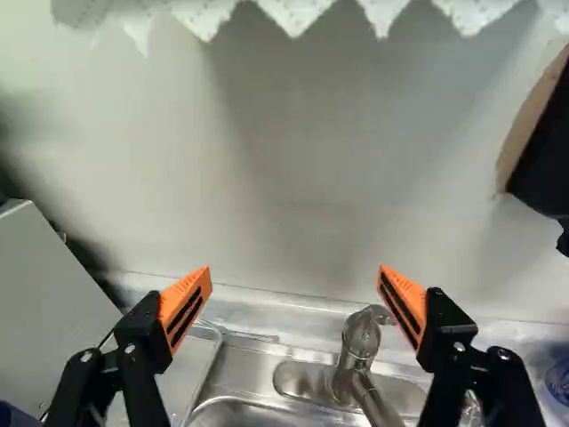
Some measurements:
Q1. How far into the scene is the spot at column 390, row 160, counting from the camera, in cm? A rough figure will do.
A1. Depth: 25 cm.

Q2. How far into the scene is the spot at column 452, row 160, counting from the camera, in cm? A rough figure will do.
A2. Depth: 24 cm.

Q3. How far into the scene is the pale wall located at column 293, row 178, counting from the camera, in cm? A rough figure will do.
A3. Depth: 28 cm.

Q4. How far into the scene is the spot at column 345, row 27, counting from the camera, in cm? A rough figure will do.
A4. Depth: 19 cm.

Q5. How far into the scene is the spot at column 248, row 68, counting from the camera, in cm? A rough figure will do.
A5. Depth: 22 cm.

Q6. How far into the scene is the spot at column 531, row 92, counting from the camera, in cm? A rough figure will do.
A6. Depth: 19 cm.

